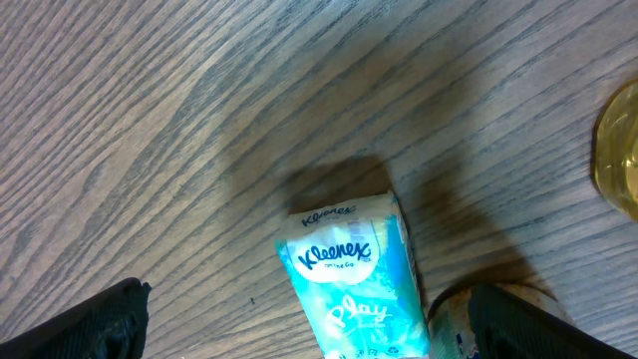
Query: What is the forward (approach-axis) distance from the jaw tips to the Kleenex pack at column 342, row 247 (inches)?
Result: About 1.3 inches.
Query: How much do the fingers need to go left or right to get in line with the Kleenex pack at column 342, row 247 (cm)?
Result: Just about 1.0 centimeters right.
